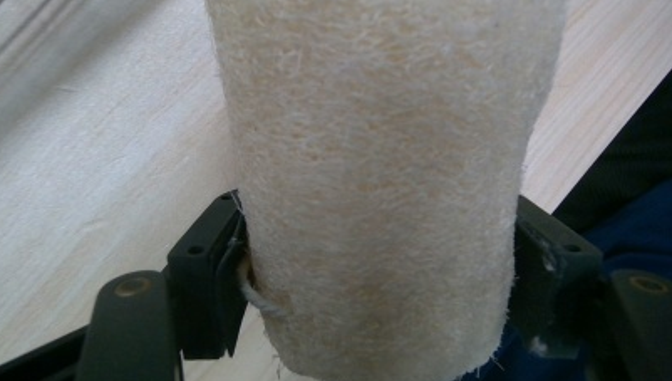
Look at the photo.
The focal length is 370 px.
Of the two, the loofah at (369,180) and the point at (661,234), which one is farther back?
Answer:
point at (661,234)
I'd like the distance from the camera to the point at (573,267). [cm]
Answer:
6.5
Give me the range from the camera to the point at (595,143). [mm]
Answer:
171
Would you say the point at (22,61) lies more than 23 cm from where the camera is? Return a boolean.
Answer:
False
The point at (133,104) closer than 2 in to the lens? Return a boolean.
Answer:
False
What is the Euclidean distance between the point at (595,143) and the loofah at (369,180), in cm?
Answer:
17.4
